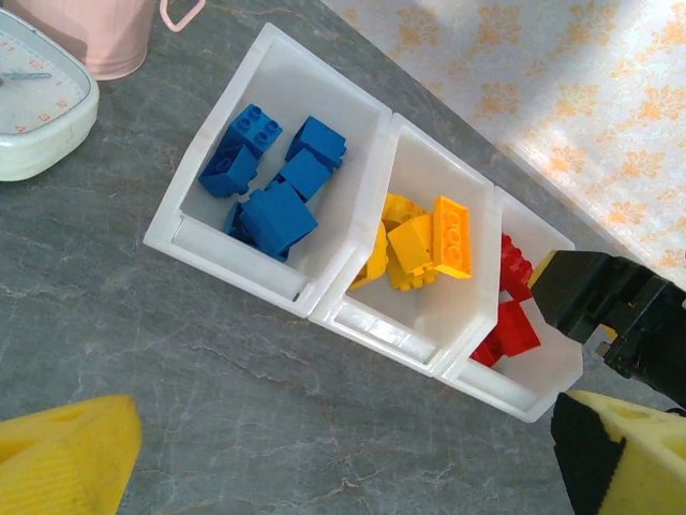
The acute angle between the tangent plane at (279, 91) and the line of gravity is 0°.
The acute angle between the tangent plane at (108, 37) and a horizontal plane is 90°.
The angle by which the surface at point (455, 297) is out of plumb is 1°.
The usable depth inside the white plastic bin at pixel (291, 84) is 7.6 centimetres.
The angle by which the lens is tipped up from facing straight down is 39°.
